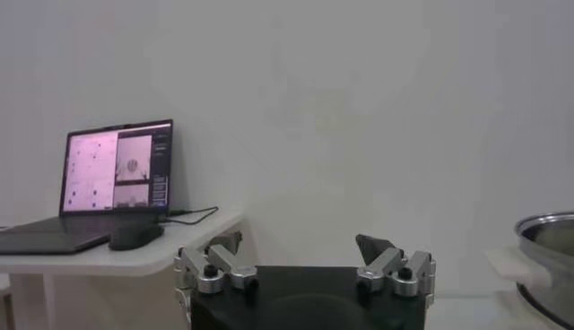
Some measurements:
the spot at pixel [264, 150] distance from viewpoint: 73 centimeters
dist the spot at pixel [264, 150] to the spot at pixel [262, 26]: 30 centimeters
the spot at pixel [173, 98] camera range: 80 centimeters
